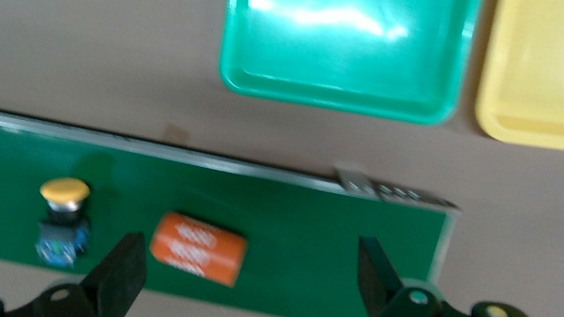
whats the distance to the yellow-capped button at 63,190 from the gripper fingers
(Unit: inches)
Approximately 10.8 in.
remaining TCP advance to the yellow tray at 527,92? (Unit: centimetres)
I'd say 24.0 cm.
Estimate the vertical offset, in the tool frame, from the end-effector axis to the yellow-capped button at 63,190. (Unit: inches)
It's 1.5 in down in the gripper's frame.
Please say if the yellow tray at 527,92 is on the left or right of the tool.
I'm going with right.
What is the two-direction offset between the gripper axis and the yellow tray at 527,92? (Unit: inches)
Move the gripper 11.4 in right and 2.1 in up.
